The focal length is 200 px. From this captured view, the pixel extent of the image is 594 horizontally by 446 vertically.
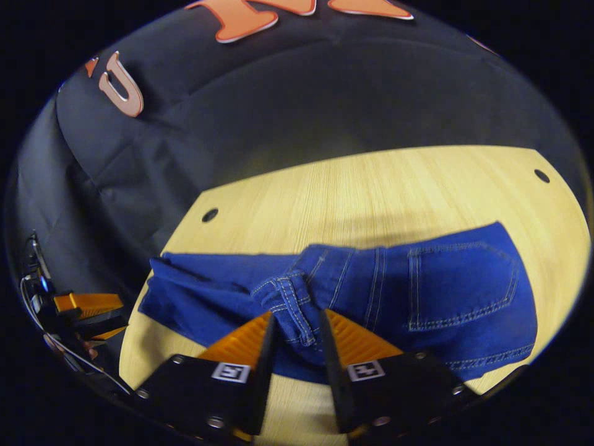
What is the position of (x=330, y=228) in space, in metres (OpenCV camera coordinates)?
(0.055, 0.011, 0.323)

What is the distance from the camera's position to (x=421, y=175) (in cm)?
33.3

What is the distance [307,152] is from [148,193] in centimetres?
56.1

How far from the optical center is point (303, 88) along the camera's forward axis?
0.961ft

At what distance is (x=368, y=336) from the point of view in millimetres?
97

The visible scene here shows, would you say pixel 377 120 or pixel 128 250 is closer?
pixel 377 120

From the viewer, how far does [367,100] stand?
29.3cm

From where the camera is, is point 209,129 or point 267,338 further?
point 209,129

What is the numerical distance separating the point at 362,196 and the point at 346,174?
0.09 metres

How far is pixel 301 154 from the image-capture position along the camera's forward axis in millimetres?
451

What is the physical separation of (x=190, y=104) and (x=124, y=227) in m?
0.64

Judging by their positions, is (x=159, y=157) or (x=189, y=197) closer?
(x=159, y=157)

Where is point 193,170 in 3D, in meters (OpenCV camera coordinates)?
(-0.314, -0.183, 0.526)

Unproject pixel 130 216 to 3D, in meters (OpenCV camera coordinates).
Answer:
(-0.654, -0.035, 0.574)

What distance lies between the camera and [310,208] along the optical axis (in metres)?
0.38

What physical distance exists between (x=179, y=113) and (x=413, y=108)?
20.55 inches

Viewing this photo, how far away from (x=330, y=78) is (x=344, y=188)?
0.25m

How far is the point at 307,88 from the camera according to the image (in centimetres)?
29.2

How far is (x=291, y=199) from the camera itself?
41.6 cm

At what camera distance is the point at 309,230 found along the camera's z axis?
1.100ft

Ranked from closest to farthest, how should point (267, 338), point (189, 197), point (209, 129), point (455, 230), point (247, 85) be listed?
point (267, 338) < point (455, 230) < point (247, 85) < point (209, 129) < point (189, 197)

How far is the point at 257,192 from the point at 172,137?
30.7 cm

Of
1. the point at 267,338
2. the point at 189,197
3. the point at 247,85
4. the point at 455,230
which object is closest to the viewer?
the point at 267,338
